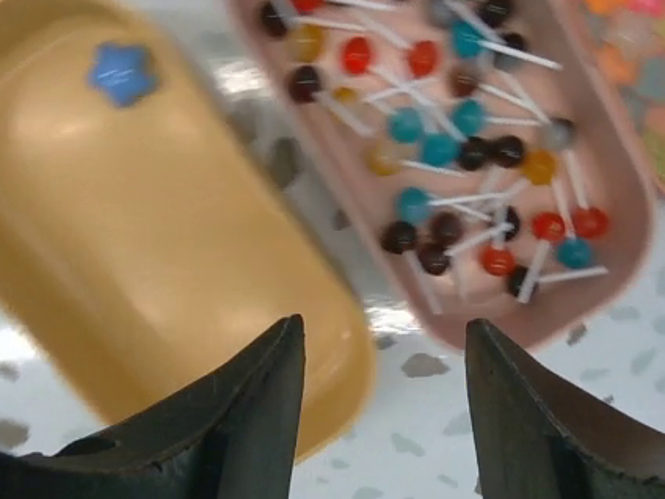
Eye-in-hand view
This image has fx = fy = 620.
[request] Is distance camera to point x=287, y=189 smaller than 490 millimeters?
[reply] Yes.
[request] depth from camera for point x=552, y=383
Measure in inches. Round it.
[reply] Relative to the camera, point x=552, y=383 sits at a depth of 4 inches.
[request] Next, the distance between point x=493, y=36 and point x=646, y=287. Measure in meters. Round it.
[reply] From point x=493, y=36 to point x=646, y=287 it is 0.14 meters.
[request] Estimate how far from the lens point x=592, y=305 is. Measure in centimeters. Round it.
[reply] In this image, the depth of point x=592, y=305 is roughly 23 centimeters.
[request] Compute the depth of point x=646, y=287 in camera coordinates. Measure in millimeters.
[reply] From the viewpoint of this photo, point x=646, y=287 is 273 millimeters away.
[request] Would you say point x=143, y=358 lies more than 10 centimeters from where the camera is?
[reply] Yes.
